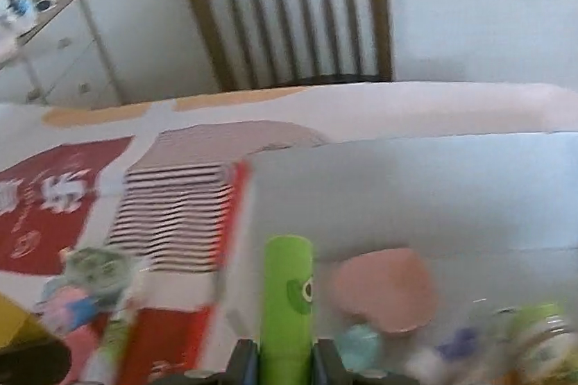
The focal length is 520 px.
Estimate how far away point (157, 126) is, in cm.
59.5
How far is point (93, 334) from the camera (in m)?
0.377
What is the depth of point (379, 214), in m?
0.362
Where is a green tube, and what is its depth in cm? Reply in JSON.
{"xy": [288, 266], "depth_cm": 14.1}
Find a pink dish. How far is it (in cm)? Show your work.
Pixel: (388, 288)
Edges: (337, 306), (432, 282)
Size in pixels = √((432 − 337)² + (306 − 282)²) = 98 px
True size ≈ 6.7 cm
Depth = focal length × true size ÷ size in pixels = 520 × 6.7 ÷ 98 = 35.6 cm
